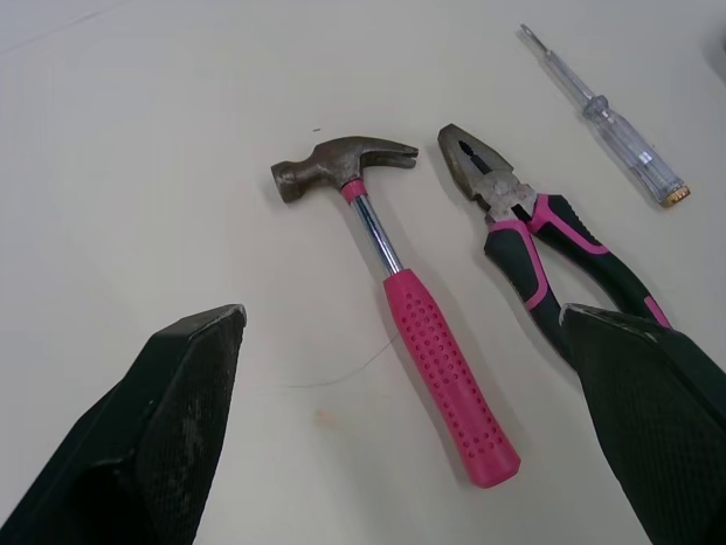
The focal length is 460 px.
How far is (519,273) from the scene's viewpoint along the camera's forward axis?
0.728 ft

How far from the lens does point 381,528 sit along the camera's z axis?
0.205m

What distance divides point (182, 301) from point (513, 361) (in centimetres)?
16.6

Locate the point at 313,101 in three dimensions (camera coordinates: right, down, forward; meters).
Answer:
(-0.027, -0.096, 0.258)

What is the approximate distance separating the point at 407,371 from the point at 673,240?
0.154 meters

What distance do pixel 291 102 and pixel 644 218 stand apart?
20.0cm

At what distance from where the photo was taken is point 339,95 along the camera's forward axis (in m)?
0.259

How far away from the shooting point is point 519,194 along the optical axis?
22.8cm

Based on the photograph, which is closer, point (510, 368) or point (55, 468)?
point (55, 468)

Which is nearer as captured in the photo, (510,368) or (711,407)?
(711,407)

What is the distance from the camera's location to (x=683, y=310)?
226 mm

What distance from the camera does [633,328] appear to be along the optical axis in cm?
7.9

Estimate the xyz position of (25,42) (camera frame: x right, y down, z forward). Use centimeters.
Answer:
(-20.1, -13.7, 27.4)

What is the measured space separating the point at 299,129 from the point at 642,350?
217 mm

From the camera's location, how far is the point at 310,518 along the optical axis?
0.206 metres

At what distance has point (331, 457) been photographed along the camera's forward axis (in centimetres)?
21.2

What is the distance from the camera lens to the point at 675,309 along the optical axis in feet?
0.742

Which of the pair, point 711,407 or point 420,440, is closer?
point 711,407

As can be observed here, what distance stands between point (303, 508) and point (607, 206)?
21.3 cm

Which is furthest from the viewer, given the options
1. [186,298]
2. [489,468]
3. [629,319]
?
[186,298]

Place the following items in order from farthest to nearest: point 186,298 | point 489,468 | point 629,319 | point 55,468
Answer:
point 186,298, point 489,468, point 629,319, point 55,468

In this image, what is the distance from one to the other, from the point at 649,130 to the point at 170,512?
285 mm

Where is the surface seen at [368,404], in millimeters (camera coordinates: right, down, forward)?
(3, 62, 218)
